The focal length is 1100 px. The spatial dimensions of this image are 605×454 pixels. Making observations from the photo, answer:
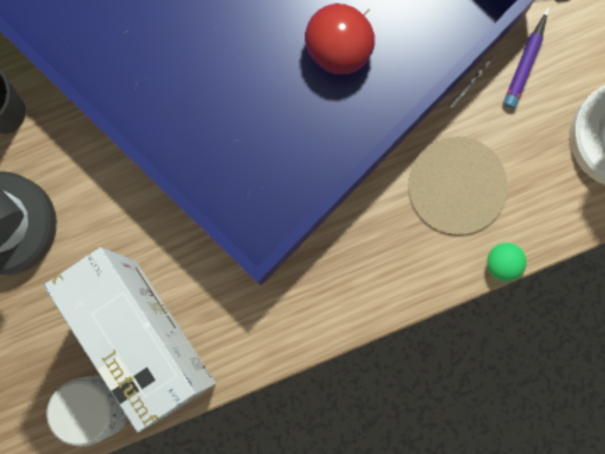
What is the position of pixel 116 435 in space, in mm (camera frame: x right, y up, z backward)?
(-189, -212, -1124)

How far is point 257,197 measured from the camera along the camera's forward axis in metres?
1.14

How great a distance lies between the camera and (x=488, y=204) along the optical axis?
1.14 meters

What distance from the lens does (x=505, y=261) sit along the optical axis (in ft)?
3.59

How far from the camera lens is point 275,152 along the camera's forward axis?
1.15 m

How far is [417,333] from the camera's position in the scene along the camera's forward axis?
1932 mm

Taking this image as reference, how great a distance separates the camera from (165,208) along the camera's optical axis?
1.15 meters

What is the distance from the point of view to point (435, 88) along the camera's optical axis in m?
1.08

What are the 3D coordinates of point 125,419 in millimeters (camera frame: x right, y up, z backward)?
(-177, -192, -1100)

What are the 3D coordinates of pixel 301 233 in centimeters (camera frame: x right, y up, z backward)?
(-0.1, -0.7, -106.5)

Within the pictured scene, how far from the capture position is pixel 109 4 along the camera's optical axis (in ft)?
3.82

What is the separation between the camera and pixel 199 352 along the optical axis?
1.13 meters
